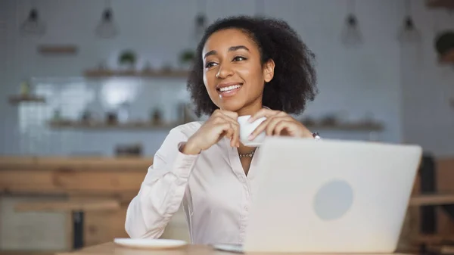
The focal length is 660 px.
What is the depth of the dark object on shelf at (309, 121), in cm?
677.1
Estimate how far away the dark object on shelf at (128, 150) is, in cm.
618.8
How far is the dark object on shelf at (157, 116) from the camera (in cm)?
684.0
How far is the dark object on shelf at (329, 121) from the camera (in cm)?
692.0
